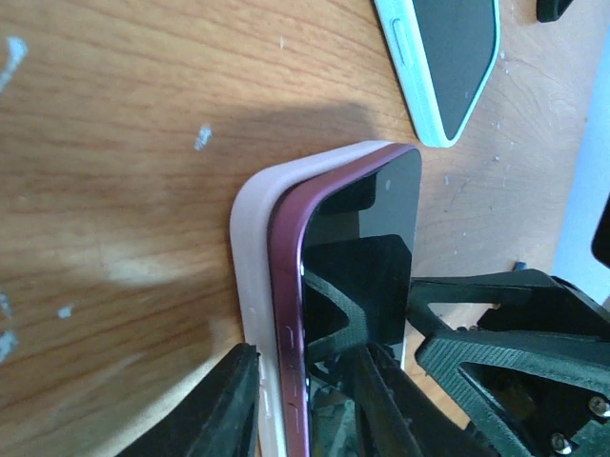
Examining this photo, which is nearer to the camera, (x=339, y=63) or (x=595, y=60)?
(x=339, y=63)

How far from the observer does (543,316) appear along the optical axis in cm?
18.0

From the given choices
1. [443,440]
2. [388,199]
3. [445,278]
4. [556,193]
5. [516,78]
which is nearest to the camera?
[443,440]

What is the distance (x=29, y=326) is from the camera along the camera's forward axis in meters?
0.07

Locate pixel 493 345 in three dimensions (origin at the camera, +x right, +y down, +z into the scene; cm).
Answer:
(6.9, 4.2, 13.4)

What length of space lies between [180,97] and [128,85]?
11 millimetres

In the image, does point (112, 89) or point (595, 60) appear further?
point (595, 60)

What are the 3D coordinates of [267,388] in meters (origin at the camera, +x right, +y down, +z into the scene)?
(-0.009, 0.041, 0.095)

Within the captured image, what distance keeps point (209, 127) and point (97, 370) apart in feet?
0.19

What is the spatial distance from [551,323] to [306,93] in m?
0.16

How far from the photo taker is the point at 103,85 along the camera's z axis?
0.07 meters

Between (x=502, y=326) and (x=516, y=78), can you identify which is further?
(x=516, y=78)

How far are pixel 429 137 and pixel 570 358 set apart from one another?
0.10m

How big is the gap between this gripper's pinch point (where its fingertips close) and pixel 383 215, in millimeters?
46

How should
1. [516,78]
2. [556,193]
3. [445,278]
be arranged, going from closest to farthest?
[445,278], [516,78], [556,193]

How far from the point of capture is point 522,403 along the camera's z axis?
161 millimetres

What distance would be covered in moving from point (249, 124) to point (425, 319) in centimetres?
12.7

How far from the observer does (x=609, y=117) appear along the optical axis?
1.947 ft

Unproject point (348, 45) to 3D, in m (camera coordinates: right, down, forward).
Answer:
(0.014, -0.057, 0.115)

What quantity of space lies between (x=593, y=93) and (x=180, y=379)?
2.467 ft

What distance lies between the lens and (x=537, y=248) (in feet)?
1.54

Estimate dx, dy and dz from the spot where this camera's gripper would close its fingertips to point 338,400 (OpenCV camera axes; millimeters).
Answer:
(9, 13, 9)

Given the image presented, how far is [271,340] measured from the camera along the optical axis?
0.291ft

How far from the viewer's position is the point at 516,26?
0.766 feet

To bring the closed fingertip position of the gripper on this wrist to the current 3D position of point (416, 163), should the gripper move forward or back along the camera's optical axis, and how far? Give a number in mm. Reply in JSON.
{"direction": "forward", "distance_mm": 24}

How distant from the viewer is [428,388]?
0.25 meters

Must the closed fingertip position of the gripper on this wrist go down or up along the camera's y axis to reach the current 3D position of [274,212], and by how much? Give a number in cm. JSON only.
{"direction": "up", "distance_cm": 3.9}
